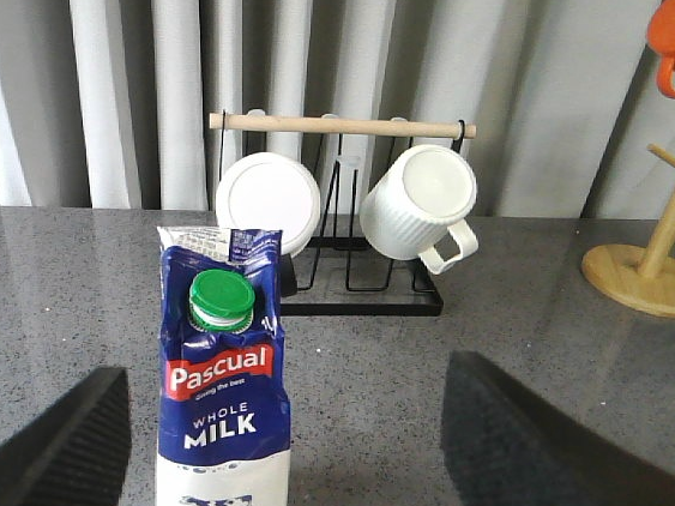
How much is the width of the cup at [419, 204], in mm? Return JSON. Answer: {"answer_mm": 100}
